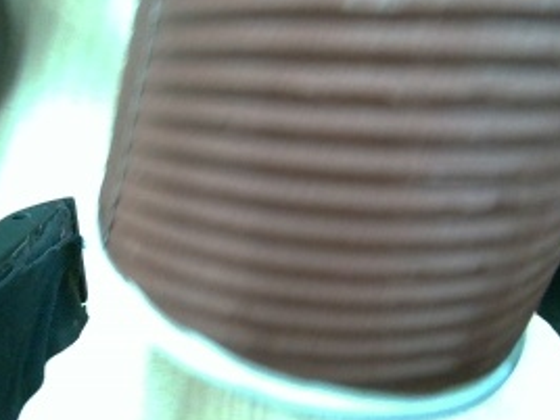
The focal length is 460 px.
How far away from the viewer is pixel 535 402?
0.545ft

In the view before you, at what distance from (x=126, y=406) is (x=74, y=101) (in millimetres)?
107

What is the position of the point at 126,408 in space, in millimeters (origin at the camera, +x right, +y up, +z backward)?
(-50, -64, -145)

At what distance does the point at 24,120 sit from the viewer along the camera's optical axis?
0.515ft

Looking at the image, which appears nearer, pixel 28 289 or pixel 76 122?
pixel 28 289

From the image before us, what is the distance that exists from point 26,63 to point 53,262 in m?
0.120

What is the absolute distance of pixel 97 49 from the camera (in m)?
0.166

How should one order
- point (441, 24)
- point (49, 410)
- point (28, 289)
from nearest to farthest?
point (441, 24) → point (28, 289) → point (49, 410)

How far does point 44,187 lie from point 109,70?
49mm

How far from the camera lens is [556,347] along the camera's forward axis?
0.172m

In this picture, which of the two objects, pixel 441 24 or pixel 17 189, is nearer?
pixel 441 24

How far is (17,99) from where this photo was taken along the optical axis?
158 millimetres

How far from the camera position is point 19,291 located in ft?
0.219

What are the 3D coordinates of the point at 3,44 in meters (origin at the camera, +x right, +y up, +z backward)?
(-0.097, 0.058, -0.154)

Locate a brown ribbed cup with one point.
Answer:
(372,166)

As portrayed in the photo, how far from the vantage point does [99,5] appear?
0.555ft

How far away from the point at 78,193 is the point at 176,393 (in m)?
0.076

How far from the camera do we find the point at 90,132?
16.0cm
